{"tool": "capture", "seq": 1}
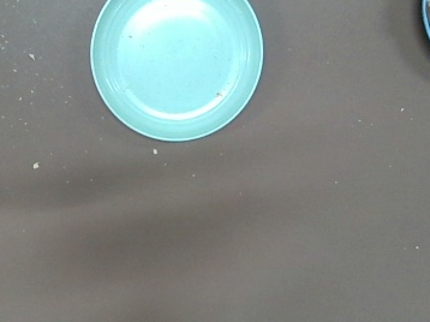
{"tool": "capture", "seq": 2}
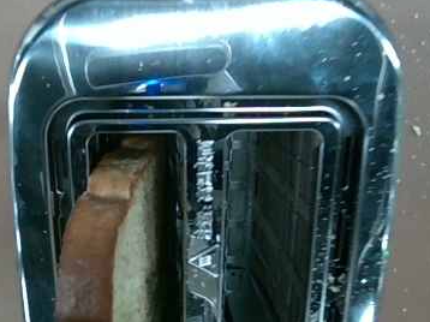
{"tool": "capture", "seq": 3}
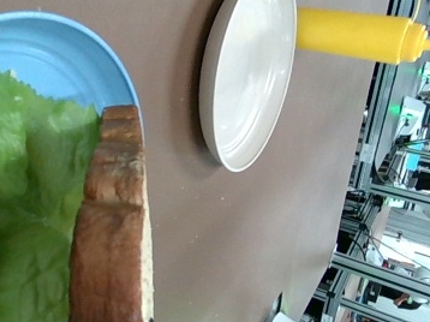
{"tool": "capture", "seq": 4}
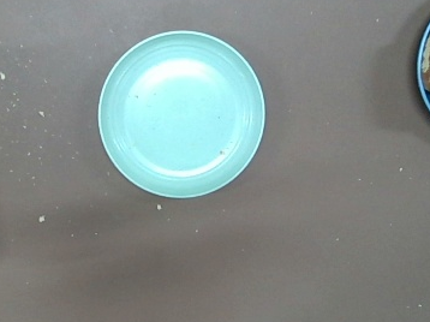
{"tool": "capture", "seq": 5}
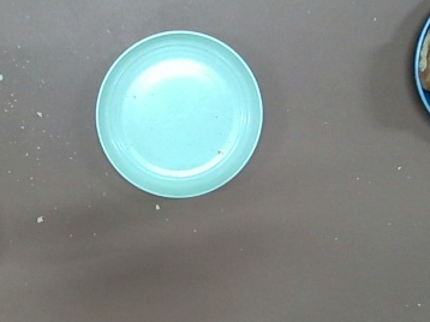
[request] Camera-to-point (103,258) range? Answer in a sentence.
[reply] The depth is 0.589 m.
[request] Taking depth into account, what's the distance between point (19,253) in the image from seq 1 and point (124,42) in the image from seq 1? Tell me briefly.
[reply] Best guess: 0.304 m.
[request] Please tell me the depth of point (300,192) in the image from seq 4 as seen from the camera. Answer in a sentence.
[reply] I'd estimate 0.613 m.
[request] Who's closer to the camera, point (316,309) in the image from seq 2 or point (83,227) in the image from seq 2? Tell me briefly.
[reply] point (83,227) in the image from seq 2
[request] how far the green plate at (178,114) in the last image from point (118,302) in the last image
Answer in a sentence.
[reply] The distance is about 0.258 m.
